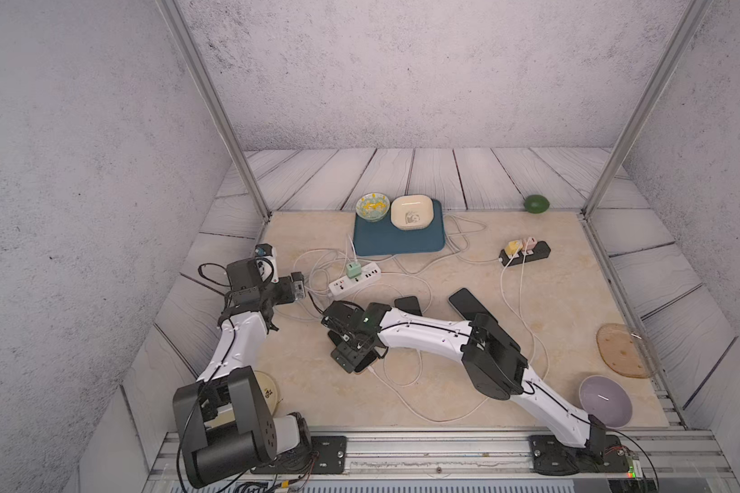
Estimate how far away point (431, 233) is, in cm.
113.3
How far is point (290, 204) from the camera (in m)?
1.25
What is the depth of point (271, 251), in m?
0.81
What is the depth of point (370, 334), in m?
0.65
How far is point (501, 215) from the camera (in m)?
1.24
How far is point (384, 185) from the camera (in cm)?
119.2
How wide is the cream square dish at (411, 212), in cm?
15.2
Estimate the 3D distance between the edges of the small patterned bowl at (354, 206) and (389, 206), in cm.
11.9
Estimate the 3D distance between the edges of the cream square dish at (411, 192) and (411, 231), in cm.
14.6
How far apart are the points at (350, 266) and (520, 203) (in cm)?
66.1
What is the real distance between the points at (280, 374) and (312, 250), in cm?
38.8
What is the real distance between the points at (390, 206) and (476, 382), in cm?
72.2
